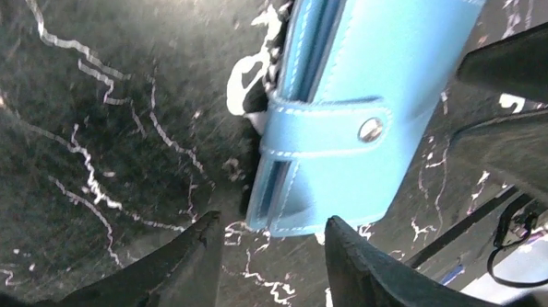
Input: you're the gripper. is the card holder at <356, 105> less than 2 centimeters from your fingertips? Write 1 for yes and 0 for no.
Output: 0
